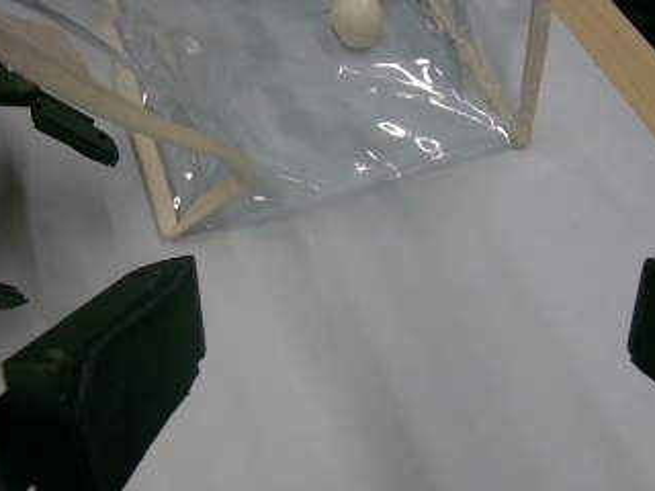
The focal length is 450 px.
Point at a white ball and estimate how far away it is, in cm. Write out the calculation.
Location: (353, 35)
Endpoints: (332, 24), (381, 24)
Size in the image = 381 − 332 = 49 px
True size ≈ 3.9 cm
Depth = focal length × true size / size in the image = 450 × 3.9 / 49 = 35.8 cm
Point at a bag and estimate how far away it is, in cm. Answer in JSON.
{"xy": [277, 117], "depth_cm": 30.3}
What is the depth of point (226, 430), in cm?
21.7
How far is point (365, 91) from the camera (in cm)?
32.2
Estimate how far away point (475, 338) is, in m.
0.254
